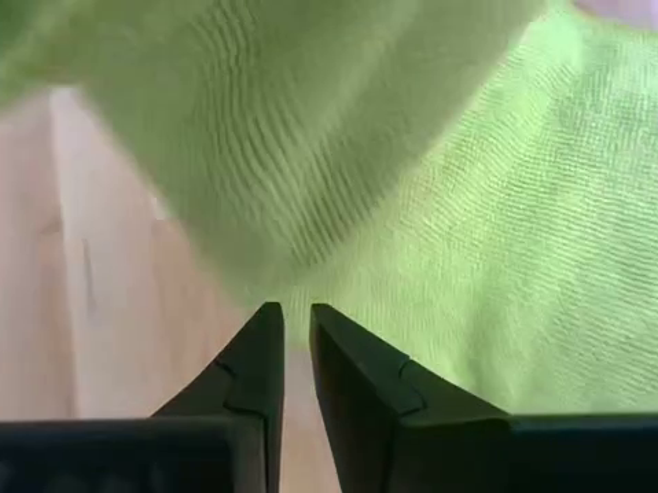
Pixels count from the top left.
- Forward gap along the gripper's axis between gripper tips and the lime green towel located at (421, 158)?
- 3.7 cm
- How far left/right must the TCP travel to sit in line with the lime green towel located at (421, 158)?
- right: 3.6 cm
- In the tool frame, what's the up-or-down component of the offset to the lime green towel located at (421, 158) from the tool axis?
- up: 3.3 cm
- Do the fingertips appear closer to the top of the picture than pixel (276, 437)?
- yes
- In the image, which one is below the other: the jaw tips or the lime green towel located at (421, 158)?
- the jaw tips
